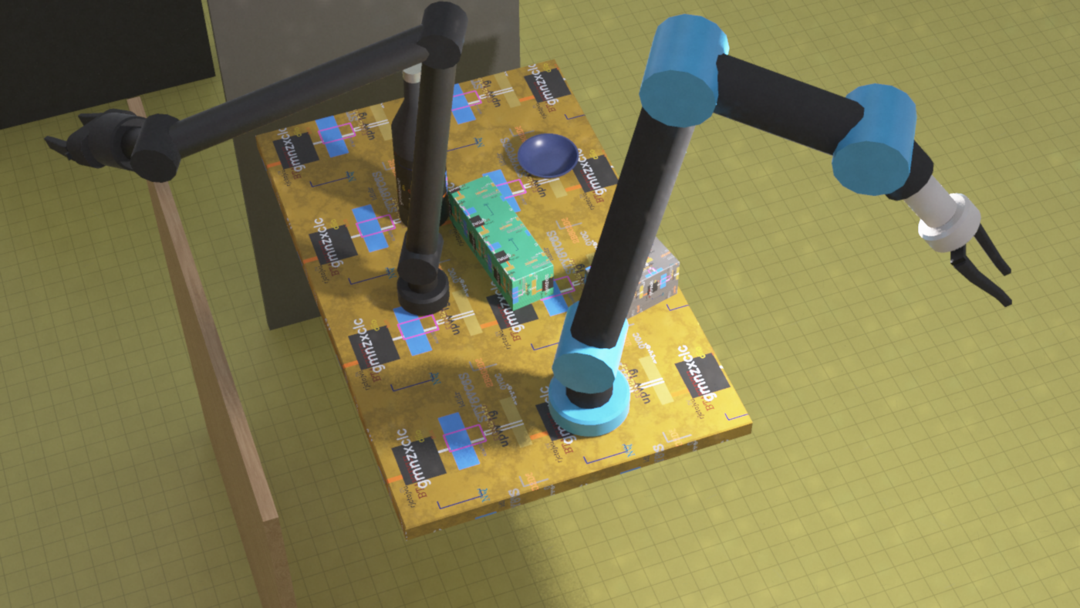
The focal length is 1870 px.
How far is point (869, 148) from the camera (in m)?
2.06
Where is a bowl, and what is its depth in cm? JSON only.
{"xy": [548, 156], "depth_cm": 291.0}
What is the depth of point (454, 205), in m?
2.78
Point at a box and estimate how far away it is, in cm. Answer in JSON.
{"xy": [501, 242], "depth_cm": 271.3}
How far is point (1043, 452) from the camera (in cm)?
342.9
